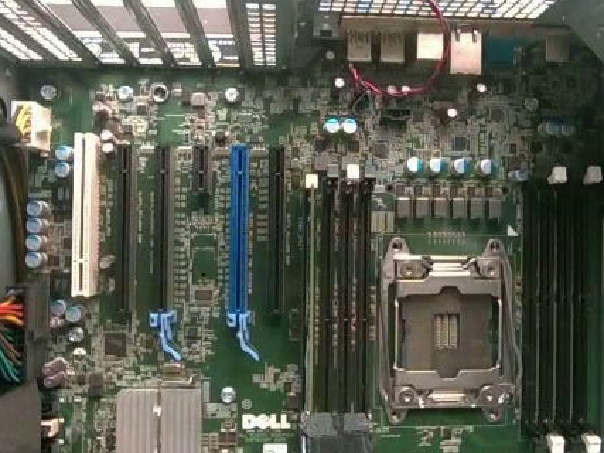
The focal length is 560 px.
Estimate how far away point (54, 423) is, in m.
0.30
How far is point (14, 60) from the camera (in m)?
0.29
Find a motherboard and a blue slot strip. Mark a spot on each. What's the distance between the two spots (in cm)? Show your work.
Motherboard: pixel (270, 251), depth: about 30.5 cm
Blue slot strip: pixel (239, 316), depth: about 29.9 cm
Difference across the image: about 3.8 cm
Depth difference = 30.5 - 29.9 = 0.6 cm
Total distance = sqrt(difference across the image^2 + depth difference^2) = sqrt(3.8^2 + 0.6^2) = 3.8 cm
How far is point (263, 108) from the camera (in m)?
0.32
